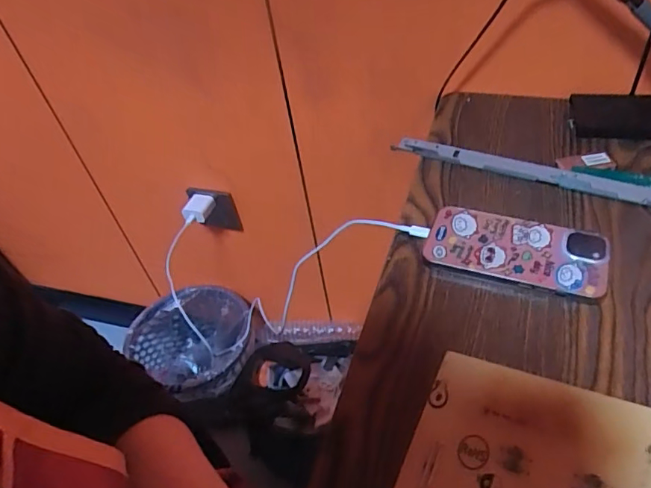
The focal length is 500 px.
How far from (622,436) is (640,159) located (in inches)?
15.04

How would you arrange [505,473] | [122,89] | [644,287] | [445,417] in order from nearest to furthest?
[505,473] → [445,417] → [644,287] → [122,89]

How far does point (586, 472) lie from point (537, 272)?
0.747 feet

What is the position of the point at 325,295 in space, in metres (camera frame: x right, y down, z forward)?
(0.002, 0.108, 1.032)

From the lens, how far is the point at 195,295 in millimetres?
1136

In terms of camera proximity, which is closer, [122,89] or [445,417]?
[445,417]

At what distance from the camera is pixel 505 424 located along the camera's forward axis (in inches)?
7.82

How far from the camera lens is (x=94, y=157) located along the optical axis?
3.465 feet

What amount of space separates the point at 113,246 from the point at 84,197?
0.452 feet

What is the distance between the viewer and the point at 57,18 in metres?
0.851

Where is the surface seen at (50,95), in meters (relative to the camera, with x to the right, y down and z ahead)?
(-0.504, -0.275, 0.961)

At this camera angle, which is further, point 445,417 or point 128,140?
point 128,140

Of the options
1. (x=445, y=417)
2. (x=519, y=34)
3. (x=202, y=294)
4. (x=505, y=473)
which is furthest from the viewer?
(x=202, y=294)

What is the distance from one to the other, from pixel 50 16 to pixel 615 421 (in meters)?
0.975

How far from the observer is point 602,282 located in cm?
36.4

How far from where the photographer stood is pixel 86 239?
119.4 cm

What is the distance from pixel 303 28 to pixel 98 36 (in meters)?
0.342

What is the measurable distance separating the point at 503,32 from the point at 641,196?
216 mm

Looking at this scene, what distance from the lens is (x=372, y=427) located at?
0.324 m

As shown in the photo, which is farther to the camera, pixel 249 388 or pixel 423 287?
pixel 249 388

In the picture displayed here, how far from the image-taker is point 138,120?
3.232ft

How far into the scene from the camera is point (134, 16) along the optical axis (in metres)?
0.815

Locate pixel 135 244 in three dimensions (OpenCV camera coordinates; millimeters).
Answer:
(-443, 1, 1207)
